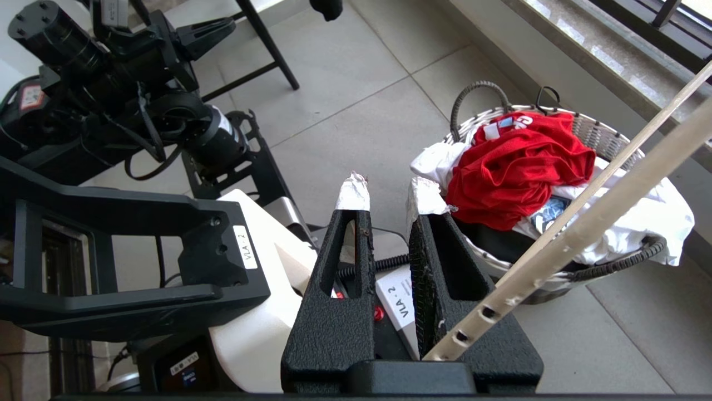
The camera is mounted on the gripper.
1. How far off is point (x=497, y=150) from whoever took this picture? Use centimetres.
~55.8 centimeters
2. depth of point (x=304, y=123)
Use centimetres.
~127.4 centimeters
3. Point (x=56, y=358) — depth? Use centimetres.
~103.8 centimeters
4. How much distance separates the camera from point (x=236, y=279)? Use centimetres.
~27.9 centimeters
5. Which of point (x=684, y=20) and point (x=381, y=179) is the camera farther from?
Point (x=381, y=179)
